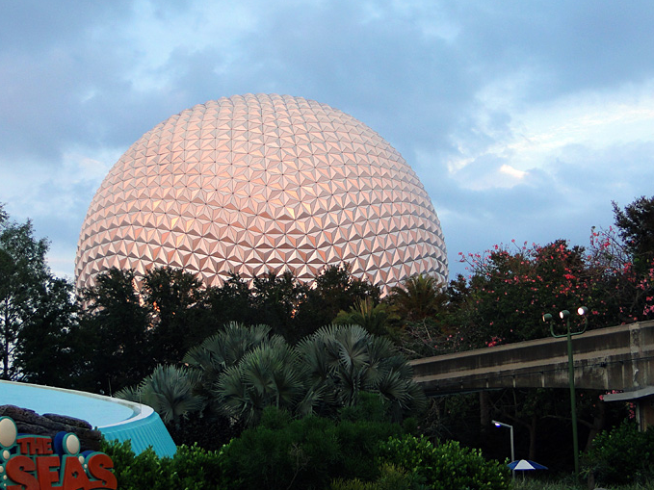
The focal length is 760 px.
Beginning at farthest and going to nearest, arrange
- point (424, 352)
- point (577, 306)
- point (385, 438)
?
point (424, 352) → point (577, 306) → point (385, 438)

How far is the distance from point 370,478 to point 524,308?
50.9 feet

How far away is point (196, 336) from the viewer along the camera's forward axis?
34832 mm

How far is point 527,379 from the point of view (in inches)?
897

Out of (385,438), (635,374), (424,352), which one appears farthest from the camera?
(424,352)

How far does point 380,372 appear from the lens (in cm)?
2116

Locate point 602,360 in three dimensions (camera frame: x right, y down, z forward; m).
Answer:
(7.52, 3.15, 20.73)

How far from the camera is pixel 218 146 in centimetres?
4299

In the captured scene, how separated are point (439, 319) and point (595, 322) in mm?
9314

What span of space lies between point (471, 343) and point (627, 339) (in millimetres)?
10835

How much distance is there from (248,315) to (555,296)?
43.8 feet

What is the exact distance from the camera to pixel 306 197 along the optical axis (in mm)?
41411

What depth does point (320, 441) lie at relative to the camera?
14.2 m

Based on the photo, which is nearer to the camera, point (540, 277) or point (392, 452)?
point (392, 452)

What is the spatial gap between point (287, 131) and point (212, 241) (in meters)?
8.70

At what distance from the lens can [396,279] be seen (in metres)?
42.7

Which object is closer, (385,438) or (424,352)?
(385,438)

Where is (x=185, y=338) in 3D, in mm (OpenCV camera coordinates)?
(-6682, 4409, 36060)

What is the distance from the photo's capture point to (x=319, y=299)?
37.1 m

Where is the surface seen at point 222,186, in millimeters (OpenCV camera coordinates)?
(-5678, -3180, 41270)

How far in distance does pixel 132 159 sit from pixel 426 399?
30178 millimetres

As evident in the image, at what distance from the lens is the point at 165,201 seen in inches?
1644
